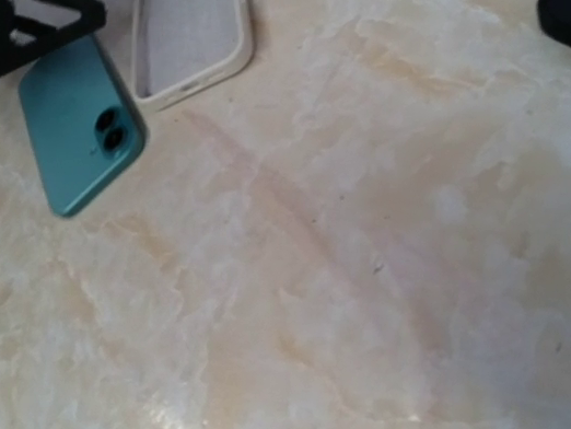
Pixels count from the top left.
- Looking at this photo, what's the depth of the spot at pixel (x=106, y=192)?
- 305 millimetres
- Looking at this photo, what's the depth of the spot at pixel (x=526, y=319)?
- 186 millimetres
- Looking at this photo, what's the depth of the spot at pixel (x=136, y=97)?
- 311 millimetres
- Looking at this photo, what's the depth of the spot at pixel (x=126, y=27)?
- 357 millimetres
